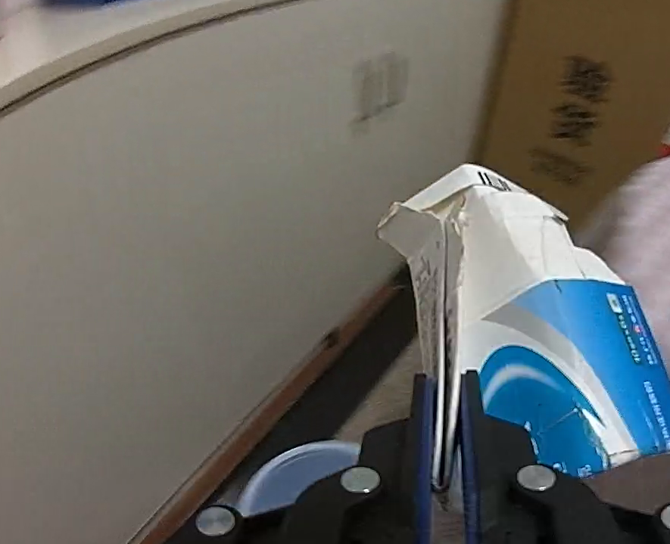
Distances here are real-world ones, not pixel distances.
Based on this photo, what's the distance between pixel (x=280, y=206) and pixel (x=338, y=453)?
Best guess: 363 millimetres.
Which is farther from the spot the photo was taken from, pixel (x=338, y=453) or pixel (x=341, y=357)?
Pixel (x=341, y=357) is the more distant one.
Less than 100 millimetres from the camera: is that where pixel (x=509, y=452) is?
Yes.
